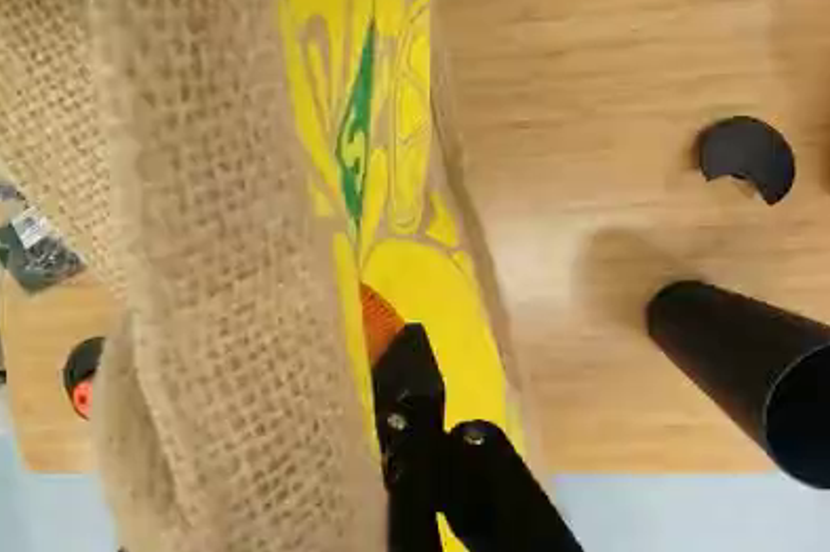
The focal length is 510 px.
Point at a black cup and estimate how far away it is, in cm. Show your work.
Position in the image: (826, 399)
Opposite edges: (756, 441), (804, 319)
Apparent size = √((804 − 756)² + (441 − 319)²) = 131 px
Physical size ≈ 7.6 cm
Depth = focal length × physical size ÷ apparent size = 510 × 7.6 ÷ 131 = 29.6 cm
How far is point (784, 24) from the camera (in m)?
0.390
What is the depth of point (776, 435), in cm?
31.3
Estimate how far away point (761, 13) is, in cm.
39.1
